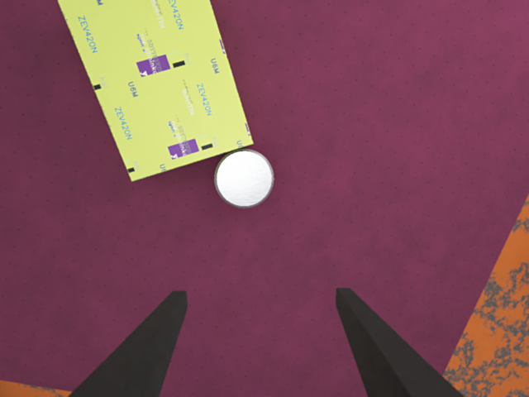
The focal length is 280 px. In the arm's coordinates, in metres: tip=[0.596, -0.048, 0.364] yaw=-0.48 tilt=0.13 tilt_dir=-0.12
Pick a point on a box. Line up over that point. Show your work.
Box: at (159, 79)
Going straight down, the gripper lands at: (237, 198)
Error right in the image ≈ -0.091 m
Error up in the image ≈ 0.156 m
Image right, in the arm's axes = (cos(yaw), sin(yaw)) = (cos(-0.48), sin(-0.48)) = (0.887, -0.462)
Image up, in the arm's axes = (-sin(yaw), cos(yaw)) = (0.462, 0.887)
Move = error right × image right + error up × image up = -0.091 × (0.887, -0.462) + 0.156 × (0.462, 0.887) = (-0.009, 0.180) m
Goal = tip + move = (0.596, -0.048) + (-0.009, 0.180) = (0.587, 0.132) m
Length of the move = √((-0.009)² + 0.180²) = 0.180 m
Lined up before moving (within 0.02 m)? 0.180 ≥ 0.02, so no
